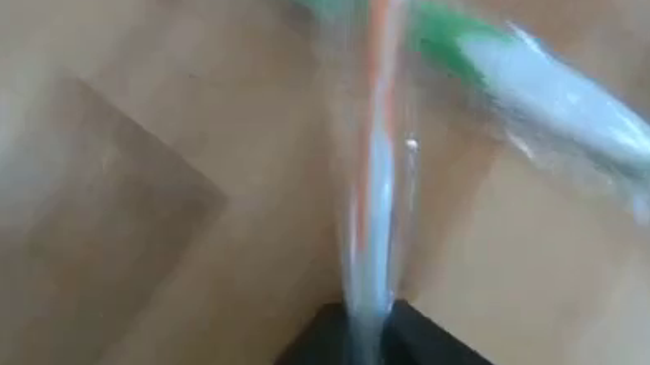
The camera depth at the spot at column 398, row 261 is 11.8 cm.
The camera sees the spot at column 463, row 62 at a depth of 12.4 cm.
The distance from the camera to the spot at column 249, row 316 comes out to 10.7 cm.
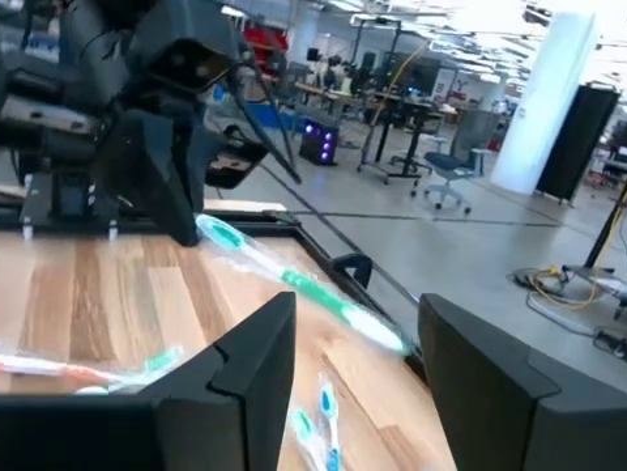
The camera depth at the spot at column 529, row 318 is 266.4 cm.
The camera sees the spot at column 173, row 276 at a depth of 57.6 cm.
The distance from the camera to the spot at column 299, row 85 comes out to 548.6 cm.
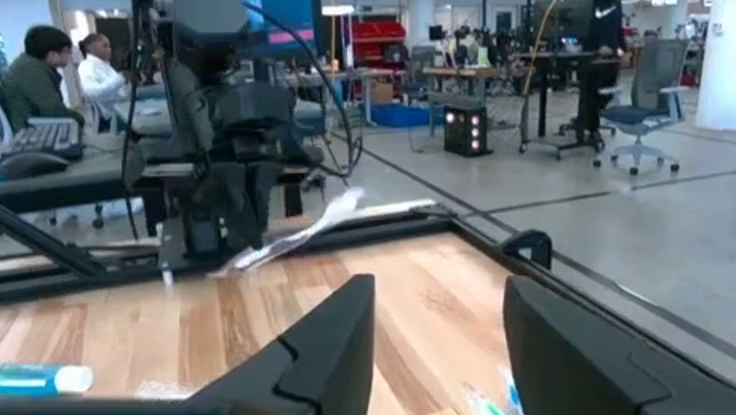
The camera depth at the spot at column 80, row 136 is 124.9 cm.
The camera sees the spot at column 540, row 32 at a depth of 485.1 cm.
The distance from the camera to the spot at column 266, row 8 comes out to 107.3 cm.
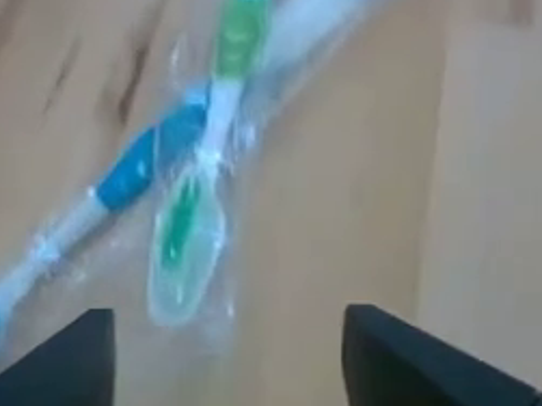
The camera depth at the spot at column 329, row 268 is 15.8 cm.
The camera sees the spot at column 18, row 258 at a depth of 16.1 cm.
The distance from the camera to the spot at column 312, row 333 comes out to 15.0 cm.
